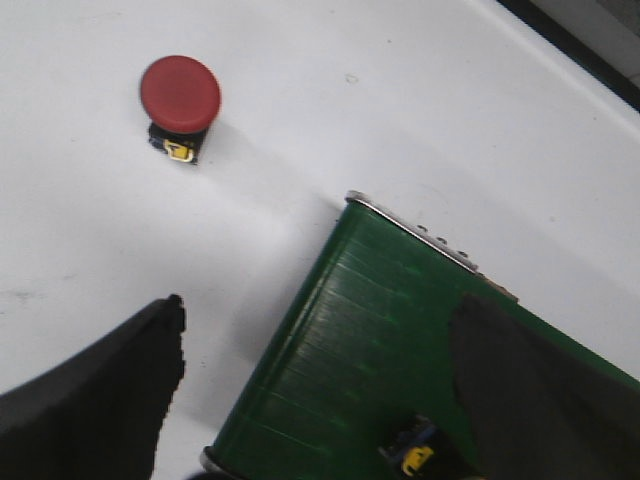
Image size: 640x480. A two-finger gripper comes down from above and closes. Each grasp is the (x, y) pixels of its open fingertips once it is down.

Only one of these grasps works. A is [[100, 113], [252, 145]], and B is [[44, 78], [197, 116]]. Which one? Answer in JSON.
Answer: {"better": "A", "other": "finger_hits_object"}

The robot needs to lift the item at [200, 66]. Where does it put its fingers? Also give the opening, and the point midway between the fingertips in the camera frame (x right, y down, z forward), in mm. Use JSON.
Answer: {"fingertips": [[124, 114], [238, 107]], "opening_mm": 60, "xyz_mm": [-75, -58, 267]}

